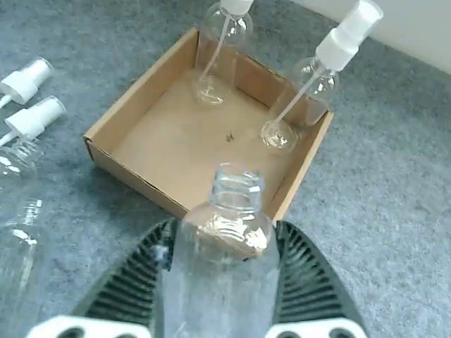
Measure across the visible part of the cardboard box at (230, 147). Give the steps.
Real size ≈ 15.4 cm
Edge pixels: (133, 85), (296, 190)
Apparent size = √((296 − 133)² + (190 − 85)²) = 194 px
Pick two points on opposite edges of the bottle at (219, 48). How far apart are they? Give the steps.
Real size ≈ 3.6 cm
Edge pixels: (198, 41), (237, 54)
Apparent size = √((237 − 198)² + (54 − 41)²) = 41 px
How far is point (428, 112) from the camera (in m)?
0.381
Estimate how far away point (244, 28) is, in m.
0.238
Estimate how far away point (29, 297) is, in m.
0.216
